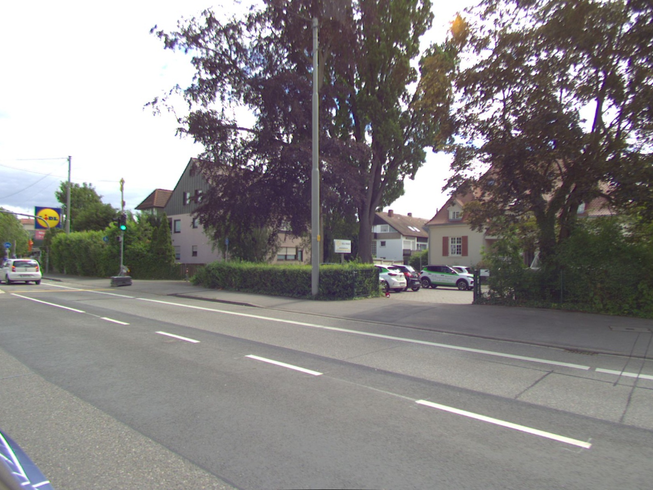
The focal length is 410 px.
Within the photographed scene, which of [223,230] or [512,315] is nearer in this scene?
[512,315]

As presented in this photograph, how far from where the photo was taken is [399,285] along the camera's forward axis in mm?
21063

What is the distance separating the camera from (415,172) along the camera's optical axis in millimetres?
32211

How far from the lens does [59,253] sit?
114ft

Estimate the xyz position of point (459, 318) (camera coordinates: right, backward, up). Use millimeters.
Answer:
(3581, -10940, -1918)

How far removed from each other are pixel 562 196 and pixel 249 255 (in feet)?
65.6

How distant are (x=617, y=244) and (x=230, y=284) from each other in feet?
48.1

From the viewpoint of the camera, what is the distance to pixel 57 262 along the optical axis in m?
35.8

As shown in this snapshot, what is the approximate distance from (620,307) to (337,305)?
823cm

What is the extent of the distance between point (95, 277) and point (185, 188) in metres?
14.4

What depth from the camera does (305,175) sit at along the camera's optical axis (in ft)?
69.1

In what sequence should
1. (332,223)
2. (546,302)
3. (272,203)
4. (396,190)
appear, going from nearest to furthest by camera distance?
(546,302) < (272,203) < (396,190) < (332,223)

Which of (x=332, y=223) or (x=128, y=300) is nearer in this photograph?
(x=128, y=300)

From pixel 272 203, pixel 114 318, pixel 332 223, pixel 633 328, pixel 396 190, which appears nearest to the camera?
pixel 633 328

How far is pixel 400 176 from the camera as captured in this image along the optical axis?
33837 mm

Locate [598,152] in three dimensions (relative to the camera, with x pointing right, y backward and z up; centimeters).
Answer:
(734, -1090, 244)

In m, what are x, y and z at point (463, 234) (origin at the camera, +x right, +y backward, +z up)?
(12.53, -37.03, 0.93)

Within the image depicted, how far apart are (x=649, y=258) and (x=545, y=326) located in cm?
386

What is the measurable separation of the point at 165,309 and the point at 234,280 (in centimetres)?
502

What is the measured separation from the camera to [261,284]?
17.1m

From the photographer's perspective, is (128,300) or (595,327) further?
(128,300)

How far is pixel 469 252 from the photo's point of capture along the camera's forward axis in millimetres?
36571

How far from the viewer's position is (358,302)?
14.7 meters
